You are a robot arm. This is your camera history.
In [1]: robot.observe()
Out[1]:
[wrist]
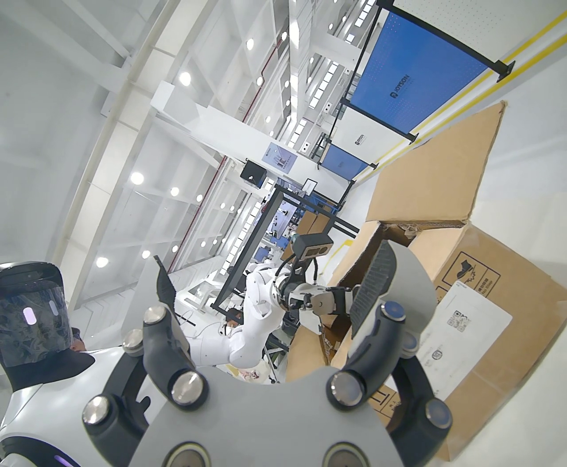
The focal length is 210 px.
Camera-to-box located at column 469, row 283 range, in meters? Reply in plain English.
The depth is 0.19 metres.
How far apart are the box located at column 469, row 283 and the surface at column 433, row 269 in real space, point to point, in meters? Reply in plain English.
Estimated: 0.03 metres.
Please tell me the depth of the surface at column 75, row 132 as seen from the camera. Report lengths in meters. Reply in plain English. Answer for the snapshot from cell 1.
Its depth is about 2.81 metres.
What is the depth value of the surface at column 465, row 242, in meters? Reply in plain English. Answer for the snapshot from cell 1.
0.19 metres.
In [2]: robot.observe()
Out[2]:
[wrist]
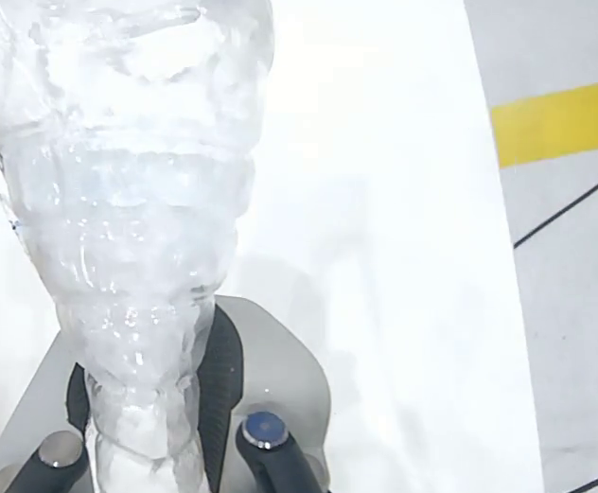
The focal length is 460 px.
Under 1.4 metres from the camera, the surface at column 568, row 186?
yep
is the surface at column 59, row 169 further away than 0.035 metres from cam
yep
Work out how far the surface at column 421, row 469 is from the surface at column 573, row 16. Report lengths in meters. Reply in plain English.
Close to 0.85 metres.
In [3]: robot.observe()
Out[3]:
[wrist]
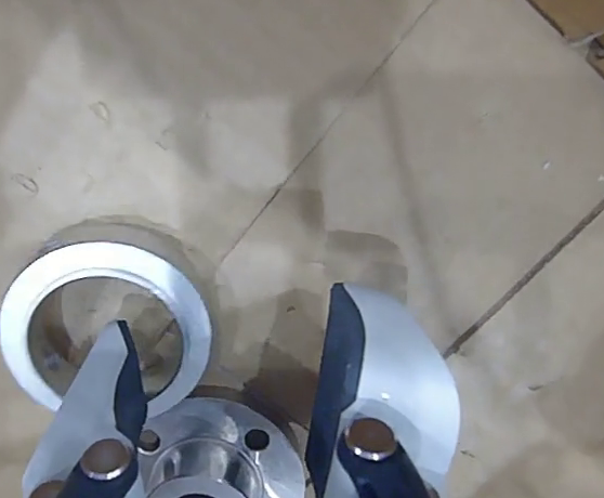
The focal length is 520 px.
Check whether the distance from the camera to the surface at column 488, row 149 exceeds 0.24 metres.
nope
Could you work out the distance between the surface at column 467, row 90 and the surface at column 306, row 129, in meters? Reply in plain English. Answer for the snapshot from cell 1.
I get 4.54 metres.
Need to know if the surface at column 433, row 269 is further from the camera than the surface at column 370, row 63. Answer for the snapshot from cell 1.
nope
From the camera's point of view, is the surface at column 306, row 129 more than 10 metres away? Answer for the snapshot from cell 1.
nope
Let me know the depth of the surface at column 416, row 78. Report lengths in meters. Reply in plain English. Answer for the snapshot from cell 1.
1.84 metres, roughly.
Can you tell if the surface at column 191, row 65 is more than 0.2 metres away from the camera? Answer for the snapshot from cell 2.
nope
